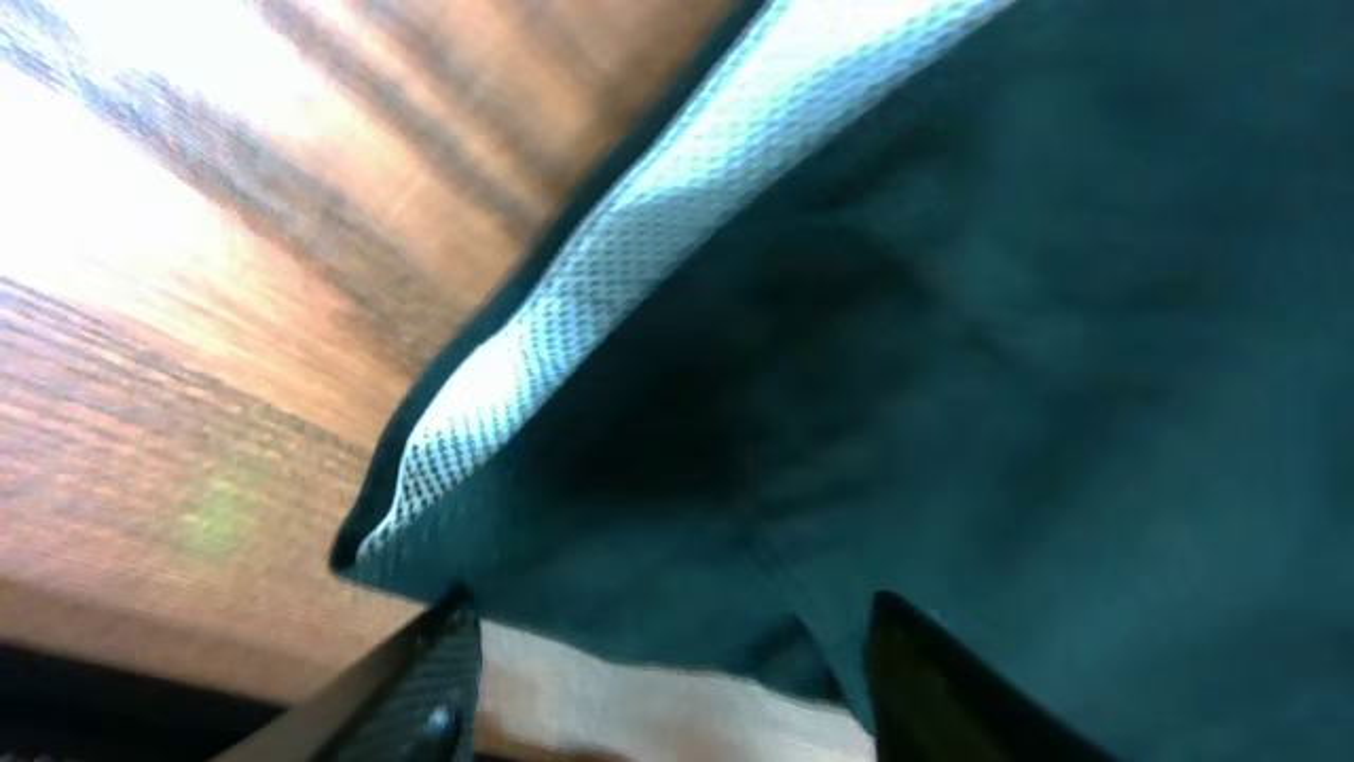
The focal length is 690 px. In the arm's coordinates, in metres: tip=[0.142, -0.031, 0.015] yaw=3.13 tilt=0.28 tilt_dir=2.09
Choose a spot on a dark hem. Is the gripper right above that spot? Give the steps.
Dark hem: at (470, 555)
Spot straight below the gripper: (649, 476)
Offset right in the picture ≈ -0.033 m
Offset up in the picture ≈ -0.015 m
Picture right, in the arm's axes = (cos(yaw), sin(yaw)) = (cos(3.13), sin(3.13)) = (-1.000, 0.012)
Picture up, in the arm's axes = (-sin(yaw), cos(yaw)) = (-0.012, -1.000)
Move = offset right × picture right + offset up × picture up = -0.033 × (-1.000, 0.012) + (-0.015) × (-0.012, -1.000) = (0.033, 0.015) m
New position = tip + move = (0.142, -0.031) + (0.033, 0.015) = (0.175, -0.016) m
Distance to move = √(0.033² + 0.015²) = 0.036 m
Lined up (within 0.02 m)? 0.036 ≥ 0.02, so no
